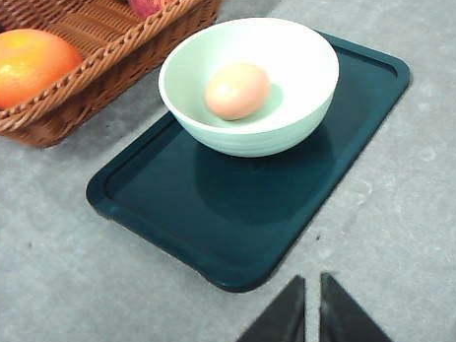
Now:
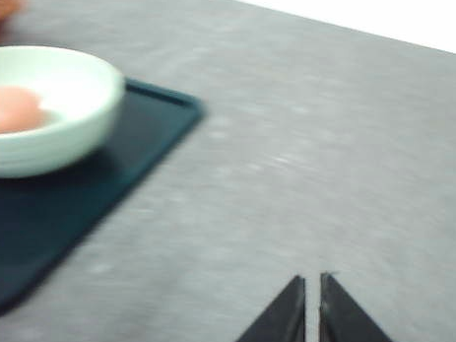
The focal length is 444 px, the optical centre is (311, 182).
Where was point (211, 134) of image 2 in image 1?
[418, 105]
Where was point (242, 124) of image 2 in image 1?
[451, 93]
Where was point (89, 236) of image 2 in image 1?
[313, 218]
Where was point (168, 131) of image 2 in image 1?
[378, 104]
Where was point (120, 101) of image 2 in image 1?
hidden
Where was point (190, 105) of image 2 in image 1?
[398, 72]
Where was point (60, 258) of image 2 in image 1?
[293, 241]
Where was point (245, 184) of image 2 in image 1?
out of view
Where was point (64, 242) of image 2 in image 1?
[296, 227]
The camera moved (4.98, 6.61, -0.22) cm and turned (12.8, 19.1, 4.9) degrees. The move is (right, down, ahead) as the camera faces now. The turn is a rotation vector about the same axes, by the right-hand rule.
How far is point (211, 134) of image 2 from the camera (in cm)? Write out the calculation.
In image 1: (418, 105)
Lens distortion: small
With the camera's turn undone = (418, 105) rotated by (-12.8, -19.1, -4.9) degrees = (264, 204)
Disparity in y = 204 - 134 = 70 px
Pixels from centre = 204 - 182 = 22 px
Depth = (focal length × move down - pixels from centre × move ahead) / disparity = (444 × 6.61 - 22 × (-0.22)) / 70 = (2934.84 - (-4.84)) / 70 = 2939.68 / 70 = 42.0 cm
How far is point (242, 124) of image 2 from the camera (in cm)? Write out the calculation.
In image 1: (451, 93)
Lens distortion: small
With the camera's turn undone = (451, 93) rotated by (-12.8, -19.1, -4.9) degrees = (294, 191)
Disparity in y = 191 - 124 = 67 px
Pixels from centre = 191 - 182 = 9 px
Depth = (focal length × move down - pixels from centre × move ahead) / disparity = (444 × 6.61 - 9 × (-0.22)) / 67 = (2934.84 - (-1.98)) / 67 = 2936.82 / 67 = 43.8 cm
